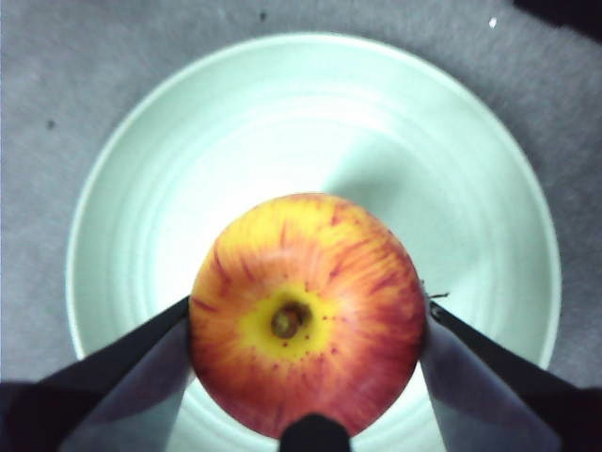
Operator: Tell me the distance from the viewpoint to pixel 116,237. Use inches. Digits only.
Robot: 7.7
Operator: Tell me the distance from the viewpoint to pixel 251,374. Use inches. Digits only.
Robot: 4.4
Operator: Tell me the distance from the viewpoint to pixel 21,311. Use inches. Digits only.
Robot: 8.6
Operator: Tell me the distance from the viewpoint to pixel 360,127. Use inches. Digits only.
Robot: 7.4
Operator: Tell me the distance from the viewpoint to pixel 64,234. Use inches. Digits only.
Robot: 8.5
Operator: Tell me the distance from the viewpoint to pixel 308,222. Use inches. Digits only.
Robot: 4.6
